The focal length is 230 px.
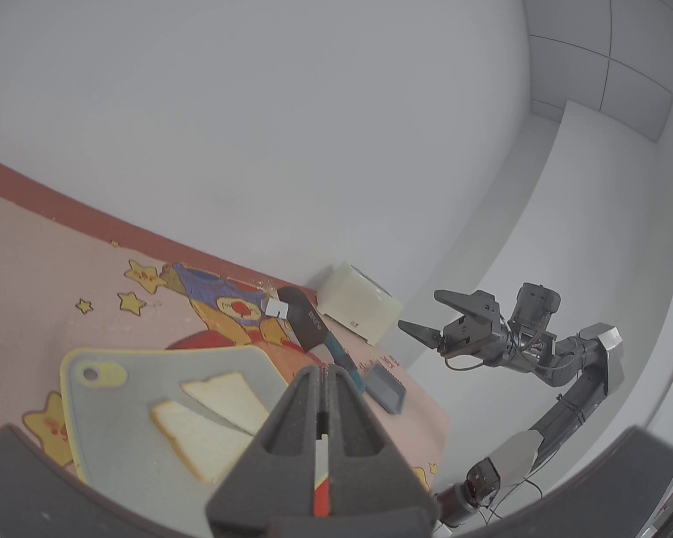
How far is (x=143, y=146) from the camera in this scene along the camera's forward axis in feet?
0.898

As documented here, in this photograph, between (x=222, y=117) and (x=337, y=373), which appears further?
(x=222, y=117)

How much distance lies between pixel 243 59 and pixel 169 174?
26.1 centimetres

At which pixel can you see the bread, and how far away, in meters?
(201, 442), 0.137 meters

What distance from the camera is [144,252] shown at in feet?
0.856

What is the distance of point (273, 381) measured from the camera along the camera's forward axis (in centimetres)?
25.7

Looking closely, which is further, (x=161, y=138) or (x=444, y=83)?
(x=444, y=83)

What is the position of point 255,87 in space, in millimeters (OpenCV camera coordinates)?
(-151, -351, 338)

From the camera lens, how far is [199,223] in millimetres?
438

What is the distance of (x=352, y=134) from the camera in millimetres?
551

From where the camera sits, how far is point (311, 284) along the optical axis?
673 millimetres

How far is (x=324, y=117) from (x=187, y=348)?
543mm

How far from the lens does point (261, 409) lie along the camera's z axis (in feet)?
0.691

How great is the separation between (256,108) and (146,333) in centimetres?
43.5

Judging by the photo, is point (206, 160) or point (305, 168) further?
point (305, 168)

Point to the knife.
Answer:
(308,319)

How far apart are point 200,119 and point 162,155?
9.8 cm

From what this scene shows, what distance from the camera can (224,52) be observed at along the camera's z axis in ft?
0.855

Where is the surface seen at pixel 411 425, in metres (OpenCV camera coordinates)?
(0.146, 0.295, 0.372)
